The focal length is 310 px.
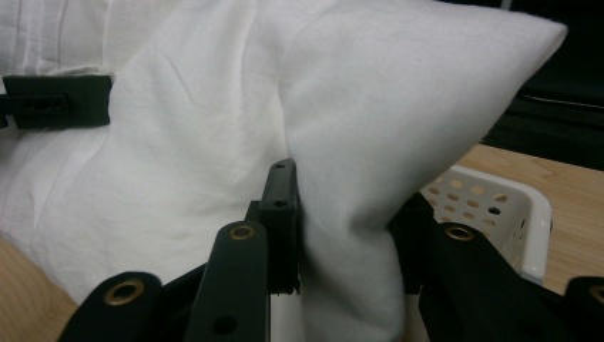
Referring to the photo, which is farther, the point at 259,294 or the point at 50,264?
the point at 50,264

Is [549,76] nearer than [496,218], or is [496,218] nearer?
[496,218]

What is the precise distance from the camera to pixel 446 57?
61 mm

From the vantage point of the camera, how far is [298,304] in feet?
0.278

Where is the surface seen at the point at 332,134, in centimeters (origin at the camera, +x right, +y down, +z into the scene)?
(0.8, -0.9, 7.8)

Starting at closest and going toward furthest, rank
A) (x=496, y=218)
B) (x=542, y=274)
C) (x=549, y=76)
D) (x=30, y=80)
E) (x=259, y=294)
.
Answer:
(x=259, y=294)
(x=30, y=80)
(x=542, y=274)
(x=496, y=218)
(x=549, y=76)

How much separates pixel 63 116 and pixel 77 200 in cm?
4.0

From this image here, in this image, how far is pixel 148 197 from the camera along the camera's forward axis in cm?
13.0

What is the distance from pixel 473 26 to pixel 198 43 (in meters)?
0.115

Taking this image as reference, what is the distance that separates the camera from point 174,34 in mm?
144

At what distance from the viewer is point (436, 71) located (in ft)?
0.201

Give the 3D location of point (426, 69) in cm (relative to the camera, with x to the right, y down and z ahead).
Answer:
(2.5, -2.1, 6.2)

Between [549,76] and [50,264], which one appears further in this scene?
[549,76]

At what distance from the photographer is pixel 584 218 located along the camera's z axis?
0.272 meters

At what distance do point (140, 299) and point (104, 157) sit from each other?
11.9cm

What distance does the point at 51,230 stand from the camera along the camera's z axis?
0.479 feet

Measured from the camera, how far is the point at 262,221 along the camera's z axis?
75mm

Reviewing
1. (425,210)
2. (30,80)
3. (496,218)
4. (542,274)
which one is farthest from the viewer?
(496,218)

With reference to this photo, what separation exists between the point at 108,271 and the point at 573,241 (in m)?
0.340

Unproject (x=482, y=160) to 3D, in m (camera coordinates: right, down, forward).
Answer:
(0.196, -0.011, 0.334)

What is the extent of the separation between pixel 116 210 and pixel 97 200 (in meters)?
0.011

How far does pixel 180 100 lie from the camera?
13.8 cm

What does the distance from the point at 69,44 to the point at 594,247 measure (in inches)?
15.30
